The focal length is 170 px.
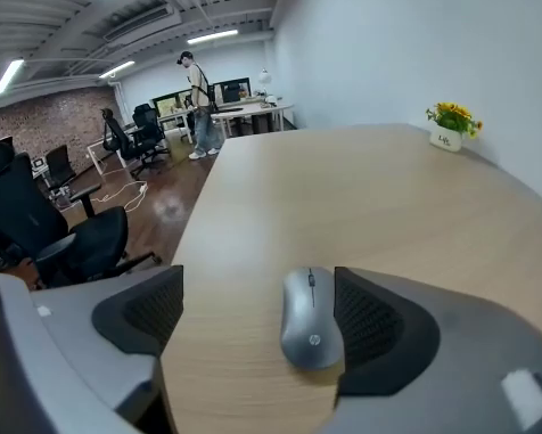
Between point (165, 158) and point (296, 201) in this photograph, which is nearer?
point (296, 201)

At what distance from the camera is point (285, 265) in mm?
234

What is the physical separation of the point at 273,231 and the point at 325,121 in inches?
82.47

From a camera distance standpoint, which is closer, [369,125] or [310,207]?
[310,207]

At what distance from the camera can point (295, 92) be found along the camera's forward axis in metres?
2.743

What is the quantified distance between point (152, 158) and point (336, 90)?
3528 mm

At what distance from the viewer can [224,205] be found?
13.76 inches

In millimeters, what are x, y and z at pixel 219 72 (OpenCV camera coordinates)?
(-1631, -4544, 4129)

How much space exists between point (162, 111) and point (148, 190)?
4.905m

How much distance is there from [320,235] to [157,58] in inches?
267.86

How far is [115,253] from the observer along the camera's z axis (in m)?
0.675

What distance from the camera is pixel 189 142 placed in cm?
369.0

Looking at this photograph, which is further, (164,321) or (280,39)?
(280,39)

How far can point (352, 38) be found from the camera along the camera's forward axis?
831 millimetres

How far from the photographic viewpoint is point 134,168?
111.94 inches

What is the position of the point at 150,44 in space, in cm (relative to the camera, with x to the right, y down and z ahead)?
(-371.6, -514.1, 293.6)

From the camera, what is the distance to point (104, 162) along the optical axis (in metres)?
3.822

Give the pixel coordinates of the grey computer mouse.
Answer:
(309, 320)
